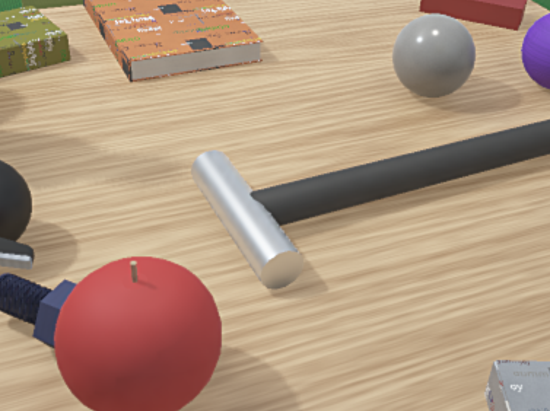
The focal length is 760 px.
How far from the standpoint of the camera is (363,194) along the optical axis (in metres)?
0.48

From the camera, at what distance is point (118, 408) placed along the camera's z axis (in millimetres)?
322

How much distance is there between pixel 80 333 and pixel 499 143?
0.32 metres

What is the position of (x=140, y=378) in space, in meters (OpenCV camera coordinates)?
(-0.055, 0.071, 0.314)

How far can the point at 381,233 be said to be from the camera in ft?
1.54

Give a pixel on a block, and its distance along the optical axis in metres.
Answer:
(473, 5), 0.740 metres

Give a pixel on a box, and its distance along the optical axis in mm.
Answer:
(3, 44), 610 mm

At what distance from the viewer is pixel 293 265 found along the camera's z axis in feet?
1.39

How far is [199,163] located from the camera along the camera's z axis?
487mm

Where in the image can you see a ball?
(434, 56)

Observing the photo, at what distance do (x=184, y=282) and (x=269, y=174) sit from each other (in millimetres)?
194

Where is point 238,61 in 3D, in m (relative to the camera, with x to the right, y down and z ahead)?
(-0.032, -0.124, 0.652)

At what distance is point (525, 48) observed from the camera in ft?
2.02

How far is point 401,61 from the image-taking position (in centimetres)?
58.8

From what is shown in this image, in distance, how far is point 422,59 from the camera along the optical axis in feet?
1.89
